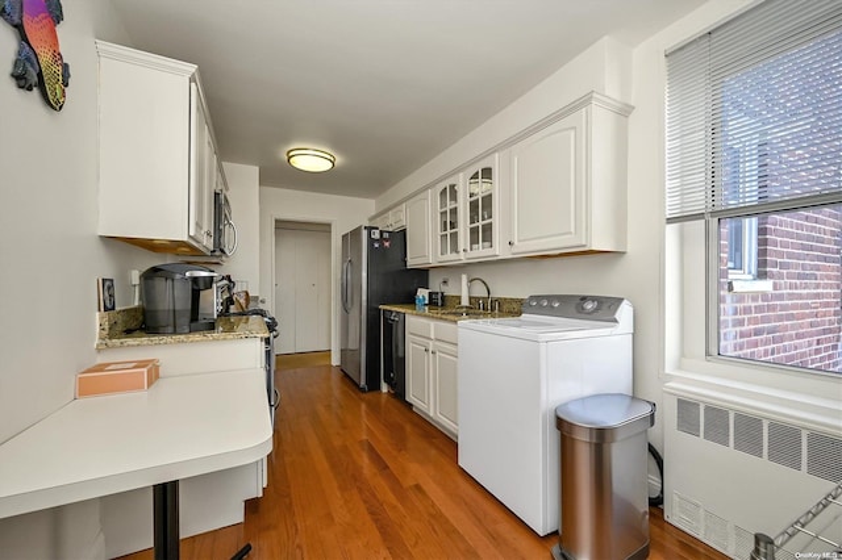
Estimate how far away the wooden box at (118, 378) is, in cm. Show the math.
Opposite edges: (75, 382), (159, 372)
True size ~ 30.8 cm
Apparent size = sqrt((159 - 75)**2 + (382 - 372)**2) = 85 px
Focal length ~ 350 px
Distance from the camera = focal length * true size / apparent size = 350 * 30.8 / 85 = 126.8 cm
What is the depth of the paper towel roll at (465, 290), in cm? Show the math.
Opposite edges: (465, 273), (464, 306)
True size ~ 30.1 cm
Apparent size = sqrt((465 - 464)**2 + (306 - 273)**2) = 33 px
Distance from the camera = focal length * true size / apparent size = 350 * 30.1 / 33 = 319.2 cm
